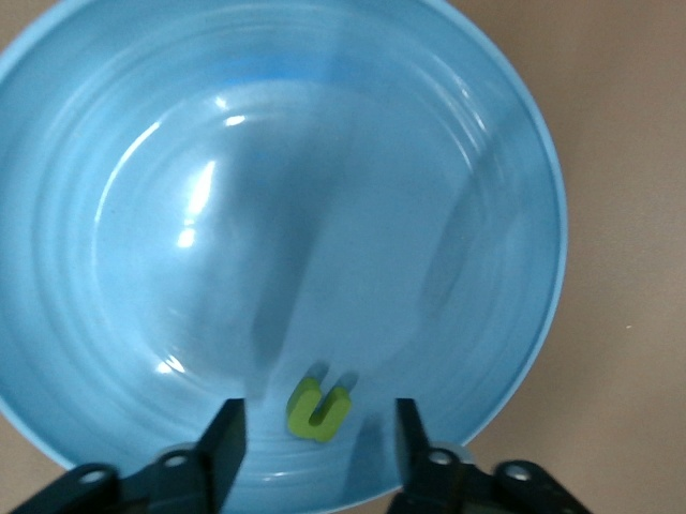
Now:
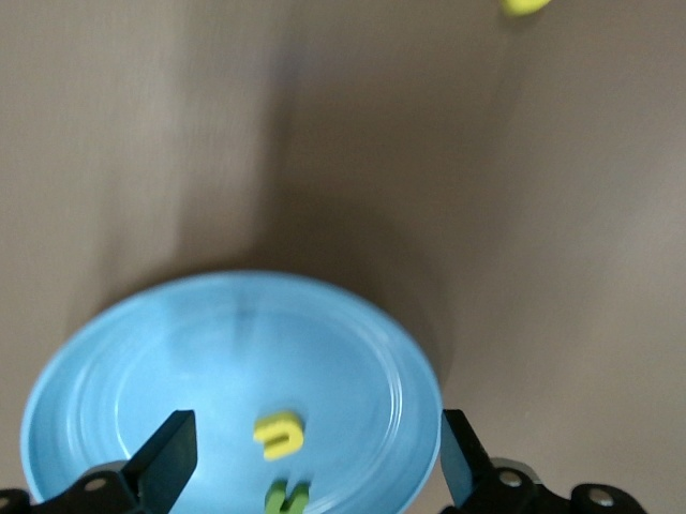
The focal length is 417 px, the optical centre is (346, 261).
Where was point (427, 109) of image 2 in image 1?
out of view
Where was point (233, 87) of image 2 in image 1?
out of view
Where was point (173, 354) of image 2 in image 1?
[197, 128]
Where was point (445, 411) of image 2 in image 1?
on the gripper
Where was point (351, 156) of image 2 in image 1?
out of view
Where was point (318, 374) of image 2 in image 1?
[396, 203]
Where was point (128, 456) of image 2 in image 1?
[102, 301]
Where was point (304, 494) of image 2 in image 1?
[345, 398]
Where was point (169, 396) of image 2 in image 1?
[180, 204]
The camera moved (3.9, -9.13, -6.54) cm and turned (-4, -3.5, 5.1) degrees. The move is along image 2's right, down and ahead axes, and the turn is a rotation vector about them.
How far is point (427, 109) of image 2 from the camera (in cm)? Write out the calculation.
Same point in image 1: out of view, so can't triangulate
Depth by eye ≈ 17.8 cm
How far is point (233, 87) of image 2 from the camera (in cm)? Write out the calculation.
Same point in image 1: out of view, so can't triangulate
Depth by eye ≈ 16.4 cm
